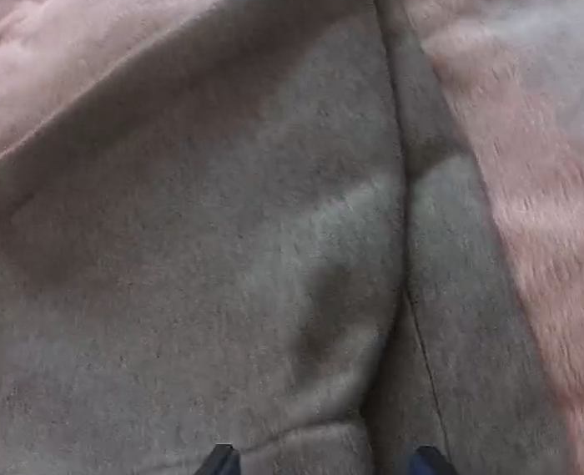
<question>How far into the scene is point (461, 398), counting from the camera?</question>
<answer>0.160 meters</answer>
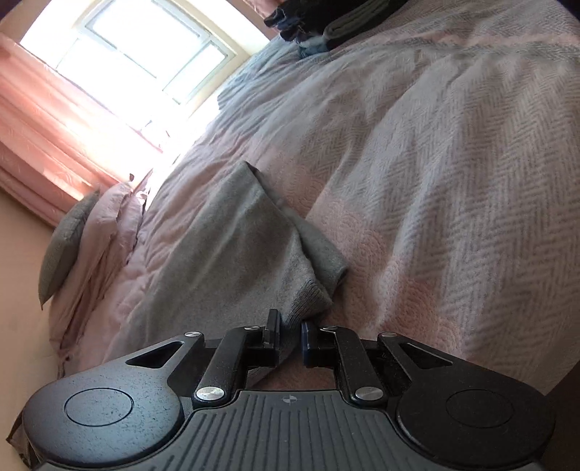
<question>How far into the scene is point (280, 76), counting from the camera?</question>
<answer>0.534 meters</answer>
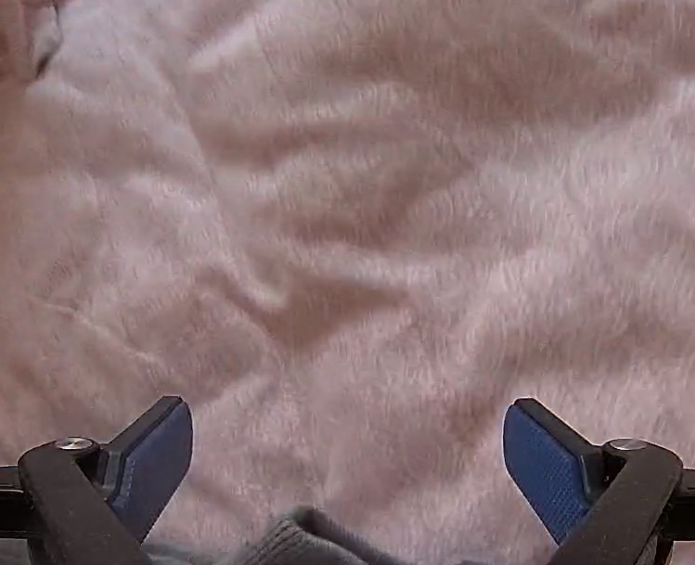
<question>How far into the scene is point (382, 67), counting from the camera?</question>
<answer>0.273 meters</answer>
